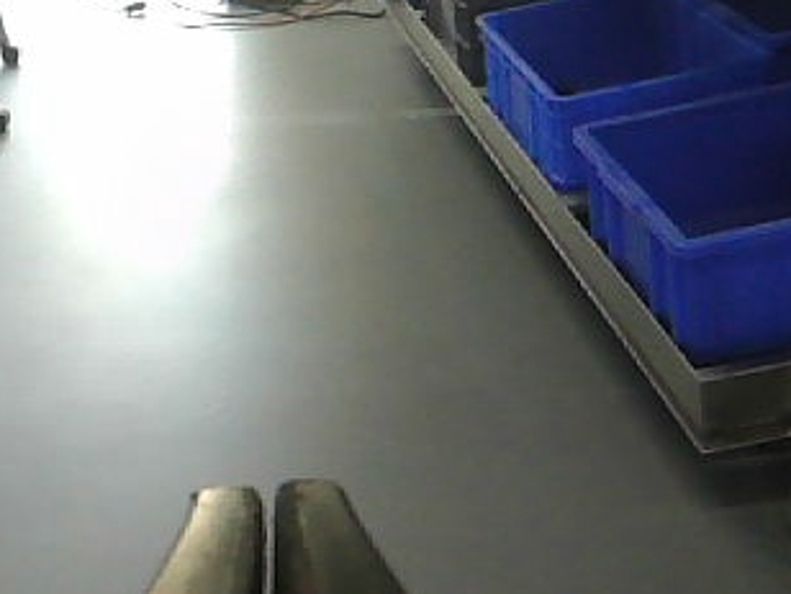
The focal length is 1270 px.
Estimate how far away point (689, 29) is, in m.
2.02
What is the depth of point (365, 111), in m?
2.76
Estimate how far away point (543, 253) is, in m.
2.16
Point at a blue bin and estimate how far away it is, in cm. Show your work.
Location: (625, 50)
Edges: (504, 119), (702, 0)
Span in pixels = √((702 − 504)² + (119 − 0)²) = 231 px
True span ≈ 35.8 cm
Distance = focal length × true span ÷ span in pixels = 1270 × 35.8 ÷ 231 = 196.8 cm
